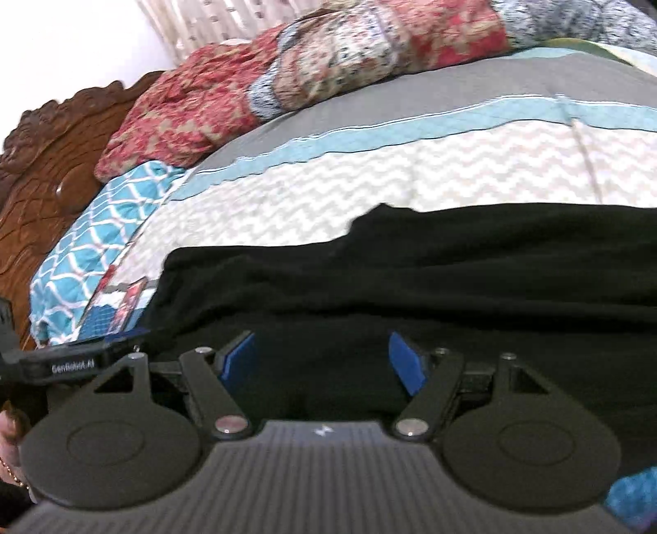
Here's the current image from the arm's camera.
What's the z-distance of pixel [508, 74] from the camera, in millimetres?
394 mm
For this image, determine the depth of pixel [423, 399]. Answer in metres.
0.066 m
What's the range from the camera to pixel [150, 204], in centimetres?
76.9 cm
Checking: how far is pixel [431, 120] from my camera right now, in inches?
16.0 in
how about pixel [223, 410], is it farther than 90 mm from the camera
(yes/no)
no
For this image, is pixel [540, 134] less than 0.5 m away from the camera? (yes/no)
yes
